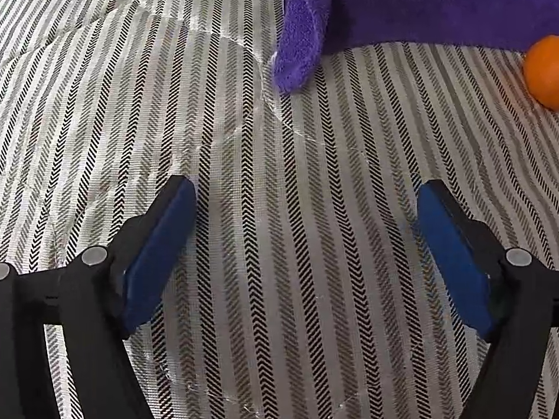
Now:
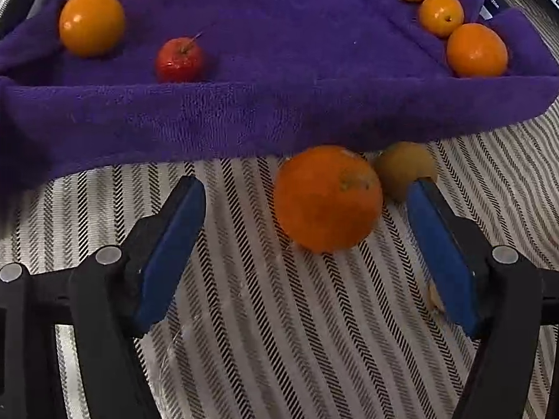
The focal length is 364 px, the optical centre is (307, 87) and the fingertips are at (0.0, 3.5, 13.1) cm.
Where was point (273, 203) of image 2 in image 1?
[521, 77]
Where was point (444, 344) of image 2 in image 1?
out of view
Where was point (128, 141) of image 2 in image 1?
[422, 20]
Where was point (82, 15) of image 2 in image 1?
out of view
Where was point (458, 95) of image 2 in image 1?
out of view
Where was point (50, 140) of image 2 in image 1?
[356, 12]
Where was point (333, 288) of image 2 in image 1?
out of view
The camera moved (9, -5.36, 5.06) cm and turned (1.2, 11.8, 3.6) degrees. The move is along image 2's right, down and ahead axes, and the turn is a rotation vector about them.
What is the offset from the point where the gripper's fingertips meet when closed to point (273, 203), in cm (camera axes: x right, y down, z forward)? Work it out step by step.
In image 1: (521, 77)
Lens distortion: too large to triangulate
Depth ≈ 13.0 cm
Right of the camera ≈ -1.2 cm
Down from the camera ≈ 4.3 cm
From the fingertips = (right, down, depth) − fingertips = (-1.2, 4.3, 13.0) − (0.0, 3.5, 13.1) = (-1.2, 0.8, -0.1) cm
Between the fingers? yes
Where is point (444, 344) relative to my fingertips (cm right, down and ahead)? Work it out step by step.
In image 1: out of view, so can't triangulate
Depth ≈ 11.2 cm
Right of the camera ≈ 5.5 cm
Down from the camera ≈ 10.4 cm
From the fingertips = (right, down, depth) − fingertips = (5.5, 10.4, 11.2) − (0.0, 3.5, 13.1) = (5.5, 6.9, -1.9) cm
Between the fingers? no
